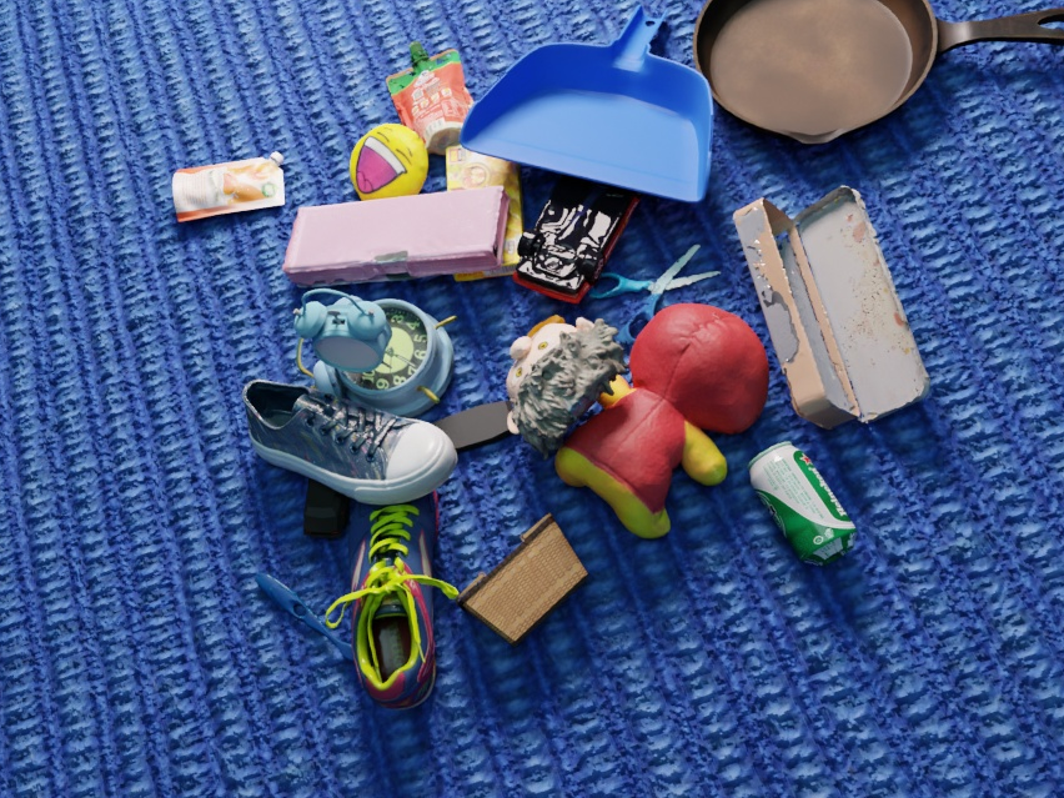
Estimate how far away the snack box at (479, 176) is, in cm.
118.5
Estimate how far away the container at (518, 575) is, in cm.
100.5
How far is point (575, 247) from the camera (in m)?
1.104
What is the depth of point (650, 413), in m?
0.971
